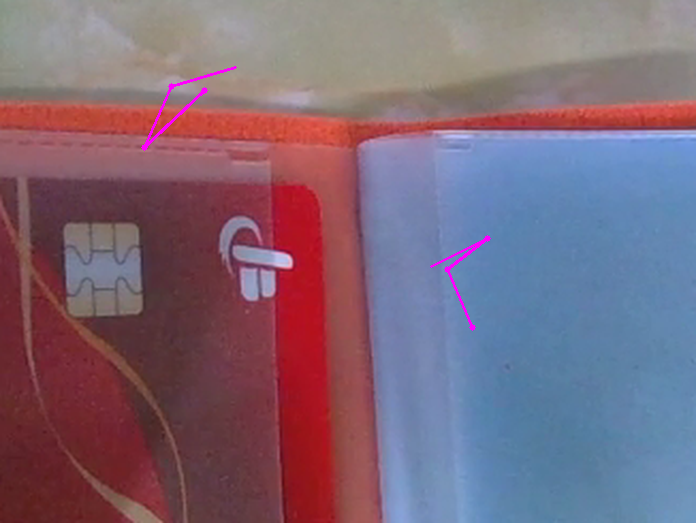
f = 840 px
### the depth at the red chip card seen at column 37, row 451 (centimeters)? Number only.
9.8

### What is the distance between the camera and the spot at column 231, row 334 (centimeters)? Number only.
10.6

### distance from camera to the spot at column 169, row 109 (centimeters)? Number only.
11.3

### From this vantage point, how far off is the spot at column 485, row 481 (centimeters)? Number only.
10.7

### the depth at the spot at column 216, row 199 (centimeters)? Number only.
10.8

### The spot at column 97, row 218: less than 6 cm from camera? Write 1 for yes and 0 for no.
0

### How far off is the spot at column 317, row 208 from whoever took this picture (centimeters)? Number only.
11.2

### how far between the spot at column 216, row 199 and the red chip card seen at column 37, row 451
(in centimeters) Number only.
3.6

